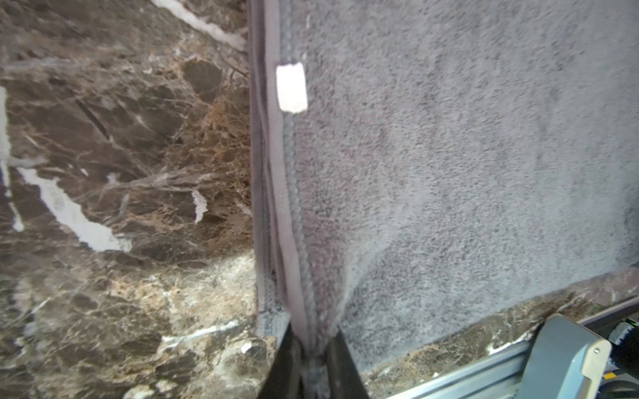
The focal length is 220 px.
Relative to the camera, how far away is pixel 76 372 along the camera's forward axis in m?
0.120

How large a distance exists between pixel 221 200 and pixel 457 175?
12.8 centimetres

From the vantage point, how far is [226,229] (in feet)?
0.409

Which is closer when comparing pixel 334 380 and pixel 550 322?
pixel 334 380

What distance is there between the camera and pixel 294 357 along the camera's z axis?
0.229 feet

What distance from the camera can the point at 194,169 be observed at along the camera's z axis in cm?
11.3

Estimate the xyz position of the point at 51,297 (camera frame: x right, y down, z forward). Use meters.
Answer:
(-0.126, 0.045, 0.108)

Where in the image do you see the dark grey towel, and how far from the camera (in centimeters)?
(466, 155), 12.0 centimeters

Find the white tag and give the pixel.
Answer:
(291, 86)

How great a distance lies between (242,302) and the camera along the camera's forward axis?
0.455 ft

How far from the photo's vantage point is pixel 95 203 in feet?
0.341

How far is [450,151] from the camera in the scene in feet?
0.382

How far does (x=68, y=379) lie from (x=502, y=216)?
0.262 m

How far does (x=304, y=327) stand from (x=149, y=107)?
4.37 inches

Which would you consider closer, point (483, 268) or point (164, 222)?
point (164, 222)

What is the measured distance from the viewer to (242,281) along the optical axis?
5.33 inches

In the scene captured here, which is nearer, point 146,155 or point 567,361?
point 146,155

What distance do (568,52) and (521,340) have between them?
28.4 cm

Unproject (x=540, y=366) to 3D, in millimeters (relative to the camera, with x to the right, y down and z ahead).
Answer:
(262, 179, 254)
